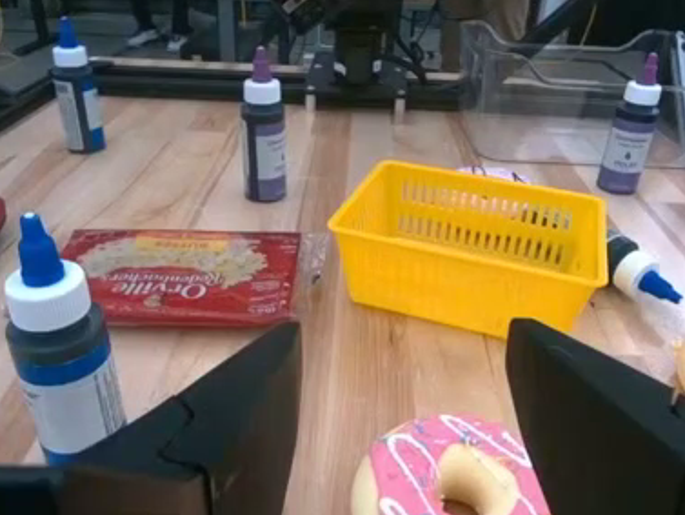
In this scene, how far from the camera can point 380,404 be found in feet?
0.98

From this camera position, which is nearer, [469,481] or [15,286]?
[15,286]

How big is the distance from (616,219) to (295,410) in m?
0.46

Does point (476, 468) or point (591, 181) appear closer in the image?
point (476, 468)

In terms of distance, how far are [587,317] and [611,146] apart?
8.68 inches

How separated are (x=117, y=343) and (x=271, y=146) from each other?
202mm

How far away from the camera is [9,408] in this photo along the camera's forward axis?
29.1 cm

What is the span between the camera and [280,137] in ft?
1.54

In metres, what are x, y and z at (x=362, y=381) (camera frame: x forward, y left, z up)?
(0.314, -0.011, -0.065)

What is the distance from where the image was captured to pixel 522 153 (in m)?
0.59

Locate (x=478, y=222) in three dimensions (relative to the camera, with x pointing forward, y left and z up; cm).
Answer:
(40.4, -9.4, 2.4)

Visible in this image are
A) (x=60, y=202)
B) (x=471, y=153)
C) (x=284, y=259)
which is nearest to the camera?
(x=284, y=259)

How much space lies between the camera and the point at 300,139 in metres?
0.62

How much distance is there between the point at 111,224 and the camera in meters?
0.45

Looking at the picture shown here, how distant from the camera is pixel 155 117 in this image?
66.8cm

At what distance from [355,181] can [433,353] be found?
237 millimetres

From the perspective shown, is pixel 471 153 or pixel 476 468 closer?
pixel 476 468

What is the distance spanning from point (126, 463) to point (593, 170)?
593 millimetres

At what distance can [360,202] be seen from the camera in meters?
0.38

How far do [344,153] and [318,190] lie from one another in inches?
3.53

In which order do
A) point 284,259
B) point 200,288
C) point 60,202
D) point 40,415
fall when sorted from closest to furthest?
point 40,415, point 200,288, point 284,259, point 60,202

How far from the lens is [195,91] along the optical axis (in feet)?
2.39

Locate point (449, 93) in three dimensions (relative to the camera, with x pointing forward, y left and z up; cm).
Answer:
(72.5, -13.4, 20.4)
